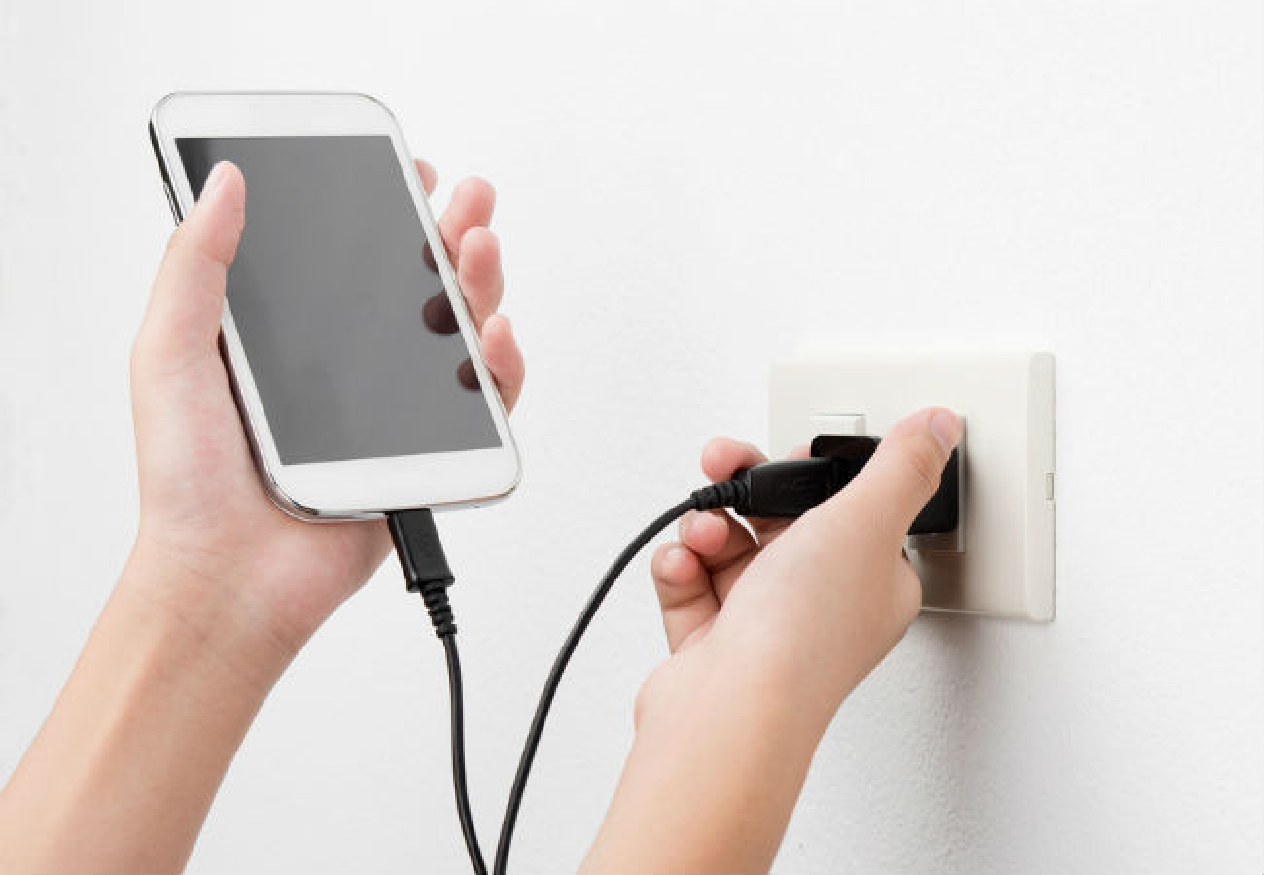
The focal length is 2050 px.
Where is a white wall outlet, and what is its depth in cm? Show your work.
Position in the image: (988, 461)
Endpoints: (848, 356), (1053, 617)
Span in the image = sqrt((1053 - 848)**2 + (617 - 356)**2) = 332 px
Physical span ~ 9.8 cm
Distance from the camera = focal length * physical span / span in the image = 2050 * 9.8 / 332 = 60.5 cm
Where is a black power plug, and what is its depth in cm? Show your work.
Position in the image: (833, 479)
Endpoints: (734, 477), (959, 490)
Span in the image = sqrt((959 - 734)**2 + (490 - 477)**2) = 225 px
Physical span ~ 6.9 cm
Distance from the camera = focal length * physical span / span in the image = 2050 * 6.9 / 225 = 62.9 cm
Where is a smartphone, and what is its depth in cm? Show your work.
Position in the image: (341, 308)
Endpoints: (247, 94), (426, 506)
Span in the image = sqrt((426 - 247)**2 + (506 - 94)**2) = 449 px
Physical span ~ 15.4 cm
Distance from the camera = focal length * physical span / span in the image = 2050 * 15.4 / 449 = 70.3 cm
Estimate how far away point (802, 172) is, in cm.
66.4
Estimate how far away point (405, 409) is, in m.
0.694
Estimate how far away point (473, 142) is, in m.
0.795
